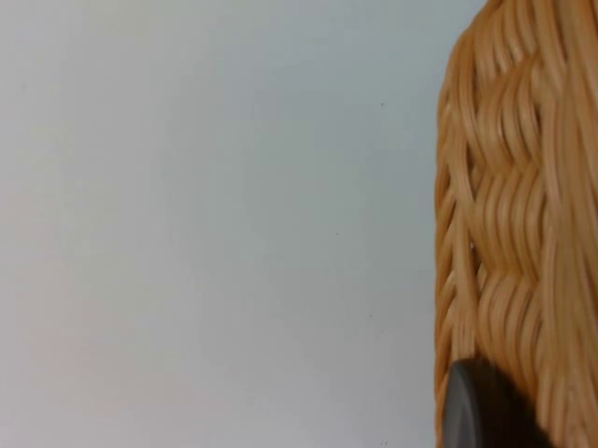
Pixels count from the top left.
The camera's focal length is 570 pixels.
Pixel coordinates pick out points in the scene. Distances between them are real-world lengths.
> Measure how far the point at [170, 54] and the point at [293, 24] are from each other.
7.3cm
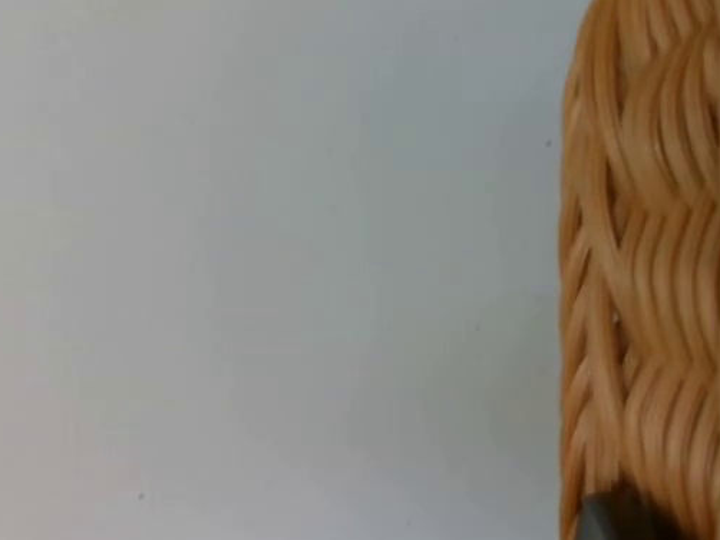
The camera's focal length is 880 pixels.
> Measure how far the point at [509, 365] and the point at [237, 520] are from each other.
10.2cm
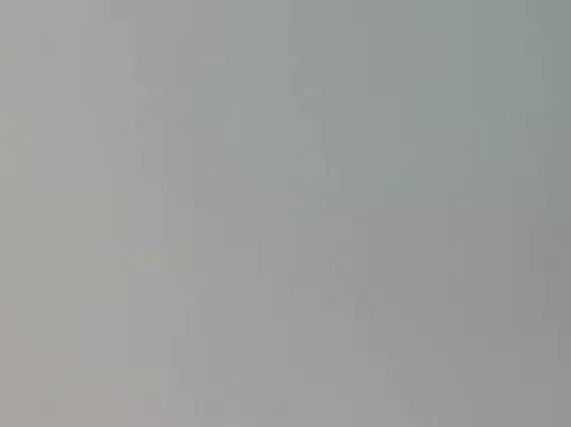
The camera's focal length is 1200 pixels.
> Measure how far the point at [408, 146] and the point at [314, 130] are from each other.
2.4cm
